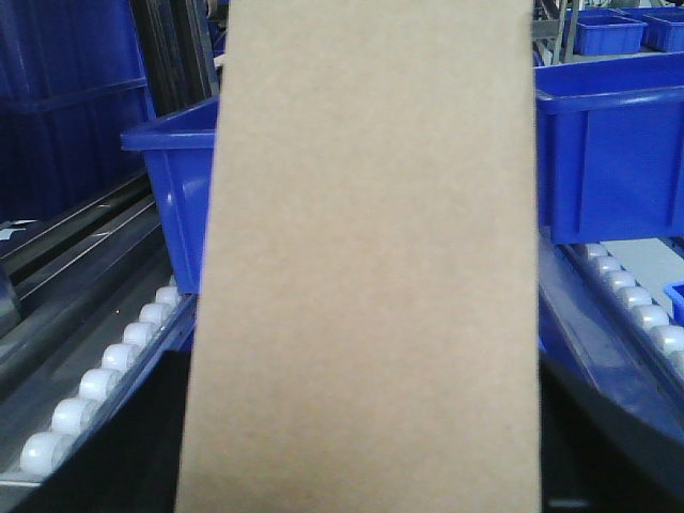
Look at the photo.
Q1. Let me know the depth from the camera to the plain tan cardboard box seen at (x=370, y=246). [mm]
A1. 79 mm

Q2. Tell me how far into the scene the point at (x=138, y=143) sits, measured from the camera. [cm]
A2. 47.3 cm

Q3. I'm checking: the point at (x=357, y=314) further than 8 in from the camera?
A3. no

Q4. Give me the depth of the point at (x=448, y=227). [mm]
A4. 80 mm

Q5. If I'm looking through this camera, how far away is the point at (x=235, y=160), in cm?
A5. 8.4 cm

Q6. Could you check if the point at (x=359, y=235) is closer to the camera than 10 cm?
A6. yes

